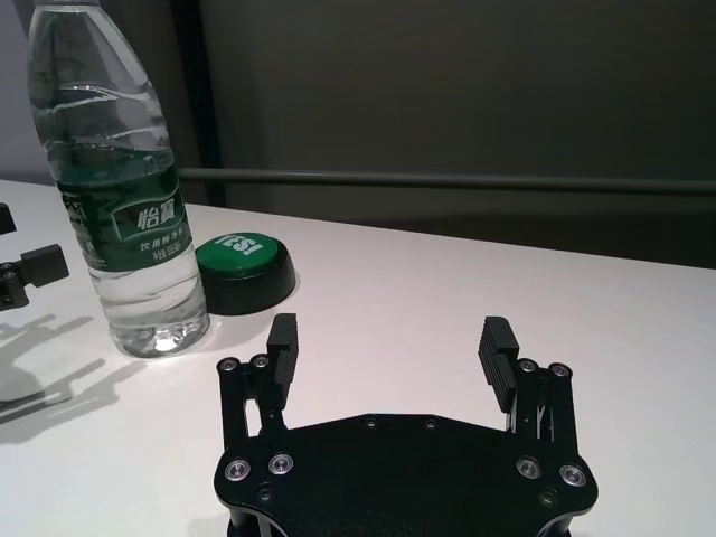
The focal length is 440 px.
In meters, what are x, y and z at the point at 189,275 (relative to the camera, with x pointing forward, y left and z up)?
(0.290, 0.113, -0.002)

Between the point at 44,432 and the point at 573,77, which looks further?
the point at 573,77

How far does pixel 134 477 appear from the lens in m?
0.222

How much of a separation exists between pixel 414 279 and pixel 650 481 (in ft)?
0.710

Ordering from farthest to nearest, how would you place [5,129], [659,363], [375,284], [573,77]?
[573,77]
[5,129]
[375,284]
[659,363]

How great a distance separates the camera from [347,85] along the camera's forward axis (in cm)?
84.9

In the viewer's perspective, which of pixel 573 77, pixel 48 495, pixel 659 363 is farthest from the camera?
pixel 573 77

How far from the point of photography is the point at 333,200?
39.09 inches

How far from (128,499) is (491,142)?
82.6 centimetres

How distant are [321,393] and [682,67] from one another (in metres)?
0.834

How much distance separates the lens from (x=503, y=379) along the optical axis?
14.7 cm

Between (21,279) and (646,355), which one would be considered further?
(646,355)

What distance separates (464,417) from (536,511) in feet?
0.547

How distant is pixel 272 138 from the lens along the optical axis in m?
0.936

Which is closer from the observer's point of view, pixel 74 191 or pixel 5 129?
pixel 74 191

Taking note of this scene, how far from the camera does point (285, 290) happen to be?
35.4 cm

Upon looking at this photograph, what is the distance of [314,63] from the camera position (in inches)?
33.04

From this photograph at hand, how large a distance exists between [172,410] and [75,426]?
0.173ft

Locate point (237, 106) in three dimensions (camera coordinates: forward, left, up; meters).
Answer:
(0.920, 0.257, 0.349)

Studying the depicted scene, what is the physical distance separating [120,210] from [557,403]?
0.767 ft

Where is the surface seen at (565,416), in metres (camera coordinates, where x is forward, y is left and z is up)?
(0.131, -0.061, -0.043)

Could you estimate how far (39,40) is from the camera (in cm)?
21.0

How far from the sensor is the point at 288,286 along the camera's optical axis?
357 mm
